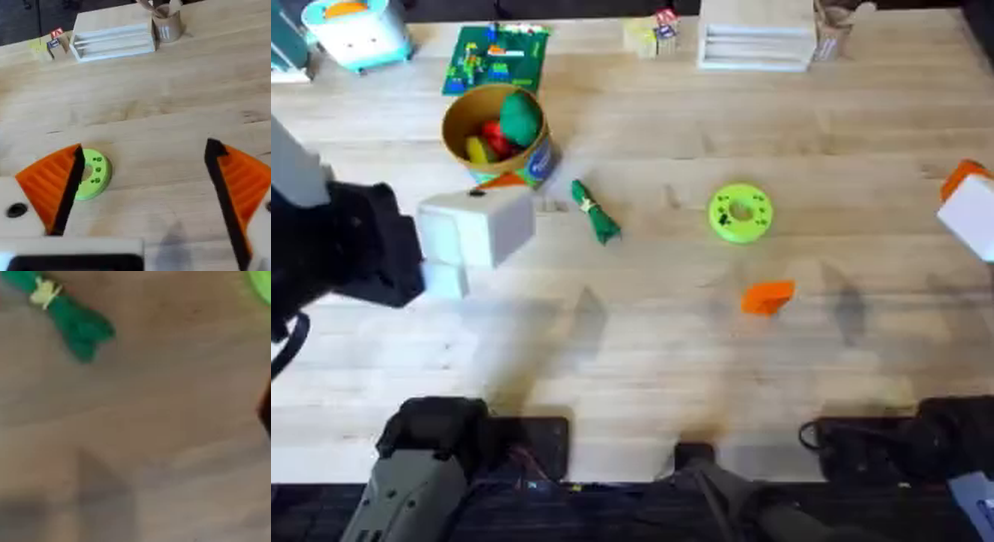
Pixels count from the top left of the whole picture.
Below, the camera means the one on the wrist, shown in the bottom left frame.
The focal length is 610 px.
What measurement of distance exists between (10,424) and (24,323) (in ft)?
0.280

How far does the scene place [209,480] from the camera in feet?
1.662

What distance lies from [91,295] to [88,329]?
52 mm

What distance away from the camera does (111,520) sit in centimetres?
47.0

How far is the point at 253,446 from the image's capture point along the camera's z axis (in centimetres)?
52.8

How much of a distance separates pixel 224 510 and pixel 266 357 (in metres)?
0.137

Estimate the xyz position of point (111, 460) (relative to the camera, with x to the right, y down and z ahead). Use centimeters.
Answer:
(-1.9, 4.1, 48.3)

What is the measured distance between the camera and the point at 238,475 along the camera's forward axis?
0.516 metres

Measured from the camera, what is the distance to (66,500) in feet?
1.514

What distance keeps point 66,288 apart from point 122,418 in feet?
0.384

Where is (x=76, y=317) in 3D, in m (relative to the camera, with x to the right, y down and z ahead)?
(-0.045, -0.069, 0.478)

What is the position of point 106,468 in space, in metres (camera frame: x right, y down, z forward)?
(-0.022, 0.048, 0.480)

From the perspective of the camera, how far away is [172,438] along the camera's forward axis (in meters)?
0.505

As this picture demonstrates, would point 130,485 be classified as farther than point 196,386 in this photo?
No

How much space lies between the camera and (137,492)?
483mm

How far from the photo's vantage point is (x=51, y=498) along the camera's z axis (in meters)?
0.458

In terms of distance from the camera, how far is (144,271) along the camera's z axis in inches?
21.22

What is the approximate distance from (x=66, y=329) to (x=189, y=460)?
14.0 centimetres

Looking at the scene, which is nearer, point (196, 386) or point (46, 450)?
point (46, 450)

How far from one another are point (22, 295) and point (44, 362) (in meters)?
0.060
